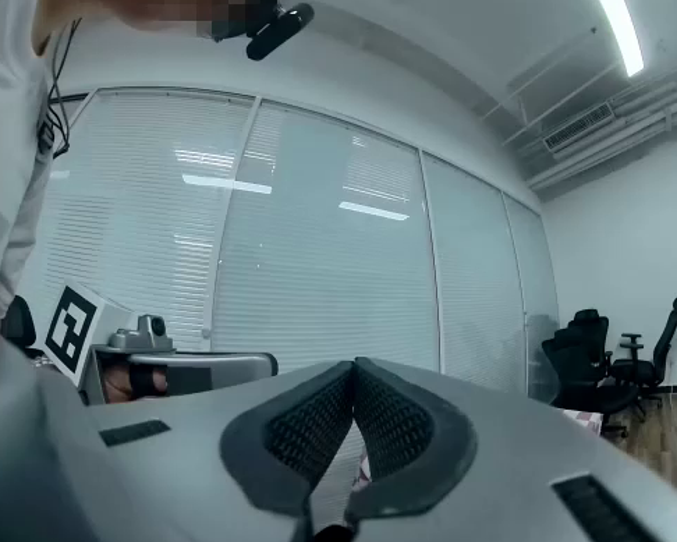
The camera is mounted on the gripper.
Q1. Along the viewing direction, how far away is the surface at (266, 321) (cm)?
A1. 79.7 cm.

Q2. what is distance of the surface at (369, 291) to the camera
Use cm.
A2. 95.6 cm.

Q3. Please tell me the depth of the surface at (187, 103) as seen from the camera. Use cm.
A3. 79.4 cm.

Q4. How far away from the viewer does the surface at (542, 141) sit (cm)?
A4. 157.0 cm.

Q5. Find the depth of the surface at (442, 101). Use cm.
A5. 153.3 cm.

